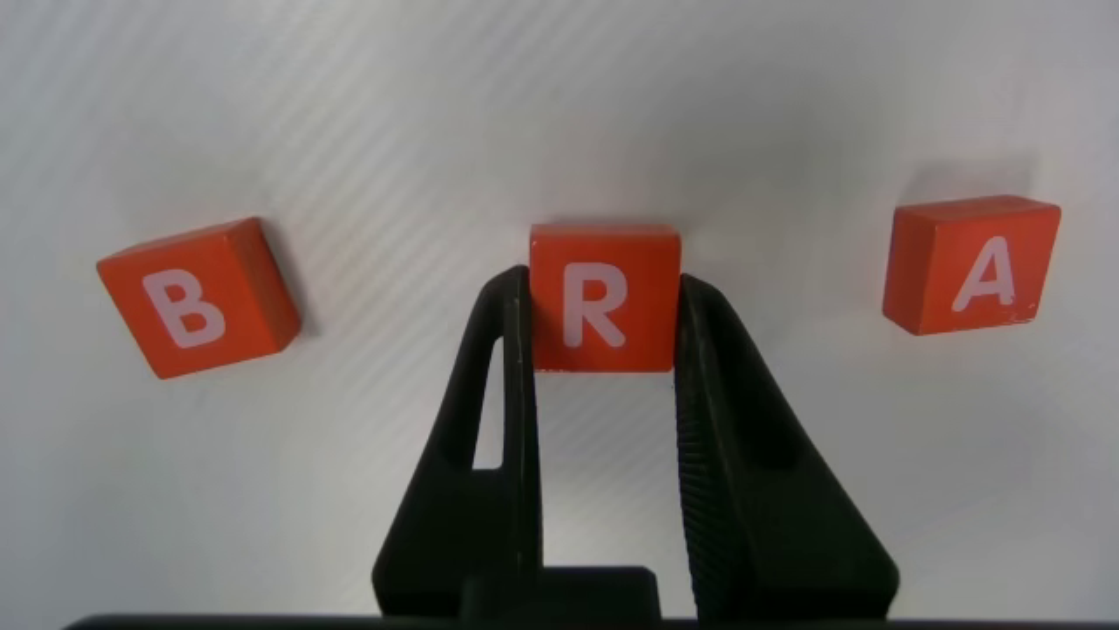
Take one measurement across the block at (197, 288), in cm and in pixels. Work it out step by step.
Physical span ≈ 3.0 cm
Edge pixels: (184, 233), (216, 366)
Span in the image = √((216 − 184)² + (366 − 233)²) = 137 px
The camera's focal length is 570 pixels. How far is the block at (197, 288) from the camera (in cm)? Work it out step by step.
Depth = focal length × physical span / span in the image = 570 × 3.0 / 137 = 12.5 cm
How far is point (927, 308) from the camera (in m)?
0.14
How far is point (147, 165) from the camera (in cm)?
12.4
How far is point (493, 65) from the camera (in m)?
0.12
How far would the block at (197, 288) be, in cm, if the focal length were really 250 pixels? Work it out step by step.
Depth = focal length × physical span / span in the image = 250 × 3.0 / 137 = 5.5 cm
